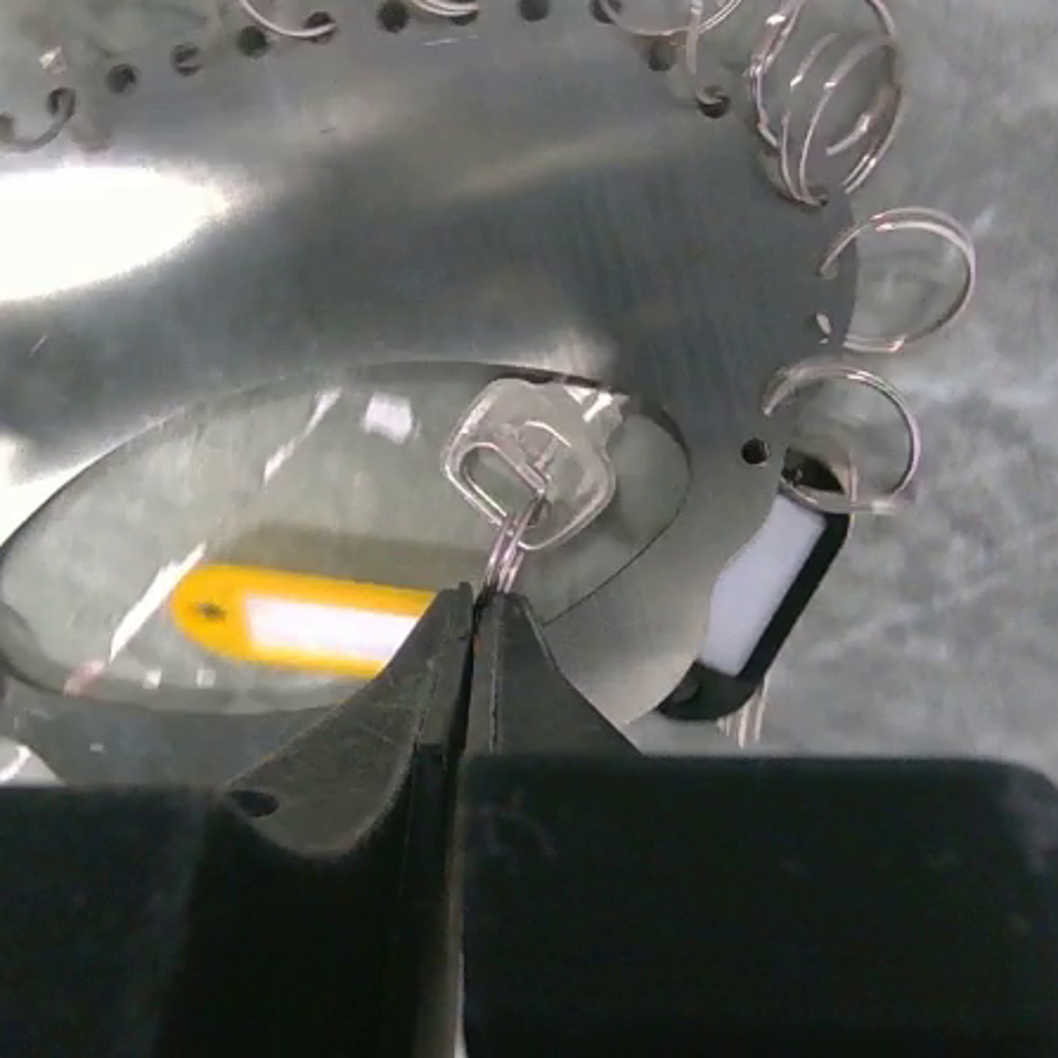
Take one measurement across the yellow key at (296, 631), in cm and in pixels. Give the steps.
True span ≈ 1.7 cm
Endpoints: (291, 671), (304, 572)
Span in the image = √((304 − 291)² + (671 − 572)²) = 100 px
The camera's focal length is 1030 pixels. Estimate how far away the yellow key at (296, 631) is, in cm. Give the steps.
Distance = focal length × true span / span in the image = 1030 × 1.7 / 100 = 17.5 cm
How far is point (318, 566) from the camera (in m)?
0.164
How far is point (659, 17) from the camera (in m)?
0.140
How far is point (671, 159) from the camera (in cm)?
14.4
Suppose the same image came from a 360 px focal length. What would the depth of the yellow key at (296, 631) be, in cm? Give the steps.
Distance = focal length × true span / span in the image = 360 × 1.7 / 100 = 6.1 cm
